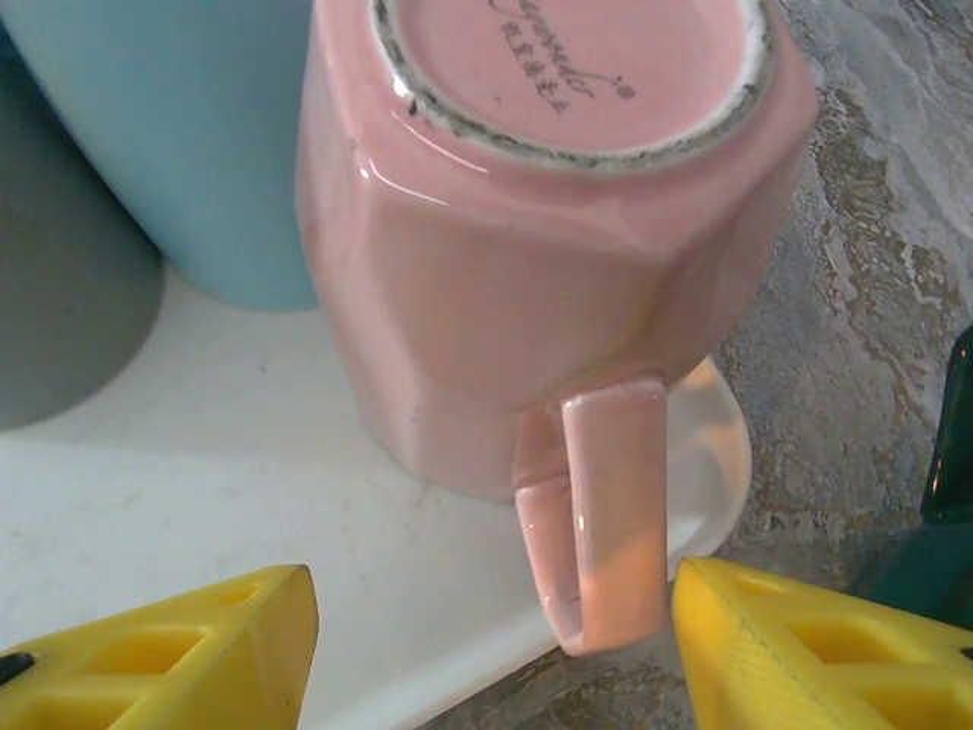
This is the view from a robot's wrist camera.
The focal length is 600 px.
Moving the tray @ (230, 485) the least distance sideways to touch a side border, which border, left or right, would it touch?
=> Left.
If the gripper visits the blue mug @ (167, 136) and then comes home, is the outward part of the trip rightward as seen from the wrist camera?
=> No.
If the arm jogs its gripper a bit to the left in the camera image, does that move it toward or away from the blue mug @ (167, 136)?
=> Toward.
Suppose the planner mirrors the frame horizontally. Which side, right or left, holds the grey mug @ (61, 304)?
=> Right.
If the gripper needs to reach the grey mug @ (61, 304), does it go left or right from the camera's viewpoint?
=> Left.
